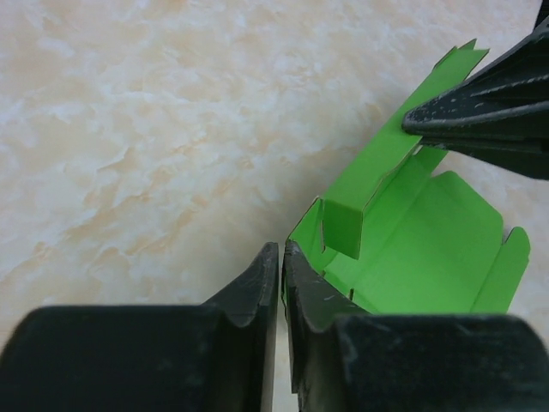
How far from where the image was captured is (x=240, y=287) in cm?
9.2

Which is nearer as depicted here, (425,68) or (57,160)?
(57,160)

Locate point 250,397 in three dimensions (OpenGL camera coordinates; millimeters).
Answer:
(-6, -37, -64)

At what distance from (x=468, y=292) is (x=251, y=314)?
0.234 metres

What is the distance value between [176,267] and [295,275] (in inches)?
4.86

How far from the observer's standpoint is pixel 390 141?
175 millimetres

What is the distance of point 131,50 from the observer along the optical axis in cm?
26.0

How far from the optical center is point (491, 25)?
42.9 centimetres

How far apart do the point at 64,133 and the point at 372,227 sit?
0.221 meters

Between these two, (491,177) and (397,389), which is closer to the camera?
(397,389)

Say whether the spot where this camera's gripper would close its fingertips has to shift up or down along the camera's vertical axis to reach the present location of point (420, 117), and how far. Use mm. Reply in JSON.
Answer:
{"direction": "up", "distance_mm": 65}

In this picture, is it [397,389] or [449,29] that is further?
[449,29]

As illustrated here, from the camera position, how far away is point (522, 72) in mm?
167

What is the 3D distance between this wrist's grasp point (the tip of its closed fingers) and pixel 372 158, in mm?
67

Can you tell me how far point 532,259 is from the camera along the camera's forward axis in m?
0.284

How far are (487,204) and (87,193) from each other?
0.309m

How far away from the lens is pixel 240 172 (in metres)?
0.242

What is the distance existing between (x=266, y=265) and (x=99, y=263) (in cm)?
13.0

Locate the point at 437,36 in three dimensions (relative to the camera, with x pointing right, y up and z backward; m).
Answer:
(0.183, 0.197, -0.384)

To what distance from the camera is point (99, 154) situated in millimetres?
219

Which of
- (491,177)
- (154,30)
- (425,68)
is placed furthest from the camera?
(425,68)

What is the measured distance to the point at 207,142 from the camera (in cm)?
24.5

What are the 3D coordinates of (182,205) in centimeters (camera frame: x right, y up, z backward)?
(-6.4, 0.1, -22.1)

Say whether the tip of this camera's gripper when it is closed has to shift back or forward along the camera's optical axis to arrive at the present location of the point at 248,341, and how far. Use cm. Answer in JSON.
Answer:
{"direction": "back", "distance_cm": 10.3}

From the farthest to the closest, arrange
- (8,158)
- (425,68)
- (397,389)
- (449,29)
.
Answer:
1. (449,29)
2. (425,68)
3. (8,158)
4. (397,389)

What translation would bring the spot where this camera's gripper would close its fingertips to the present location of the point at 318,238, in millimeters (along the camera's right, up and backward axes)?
(20, 2, -29)

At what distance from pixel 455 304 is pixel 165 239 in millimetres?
207
